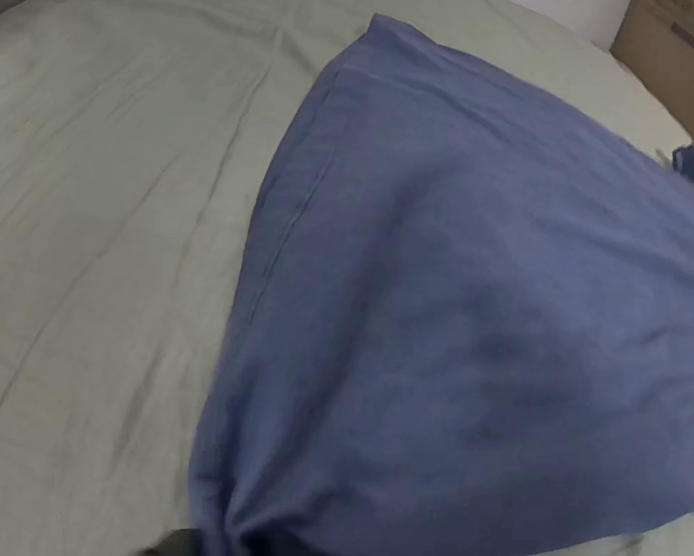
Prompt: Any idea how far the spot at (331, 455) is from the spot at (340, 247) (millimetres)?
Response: 87 mm

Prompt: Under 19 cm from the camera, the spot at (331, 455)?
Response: Yes

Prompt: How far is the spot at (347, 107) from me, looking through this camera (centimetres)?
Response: 24.9 cm

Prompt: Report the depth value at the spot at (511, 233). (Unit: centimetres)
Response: 20.5 cm

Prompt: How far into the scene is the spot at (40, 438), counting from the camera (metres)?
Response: 0.095 m

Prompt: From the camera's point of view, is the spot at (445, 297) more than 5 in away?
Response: Yes

